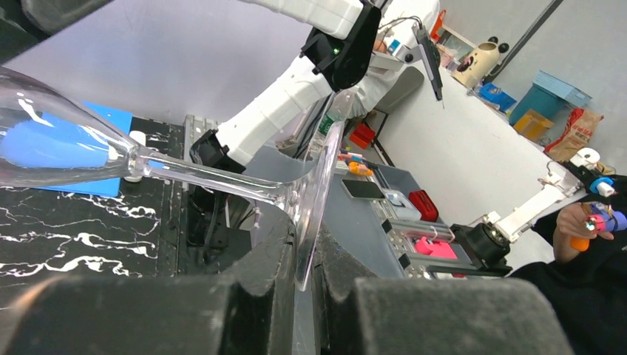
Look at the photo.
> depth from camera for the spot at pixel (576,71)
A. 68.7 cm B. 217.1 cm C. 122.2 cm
B
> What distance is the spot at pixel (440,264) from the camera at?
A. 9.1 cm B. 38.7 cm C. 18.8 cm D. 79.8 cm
D
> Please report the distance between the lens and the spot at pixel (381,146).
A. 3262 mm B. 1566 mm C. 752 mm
A
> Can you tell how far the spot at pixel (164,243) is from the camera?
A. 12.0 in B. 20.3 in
B
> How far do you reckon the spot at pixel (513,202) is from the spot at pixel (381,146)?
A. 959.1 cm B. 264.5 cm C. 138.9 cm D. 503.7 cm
C
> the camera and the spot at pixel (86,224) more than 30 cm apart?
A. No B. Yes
B
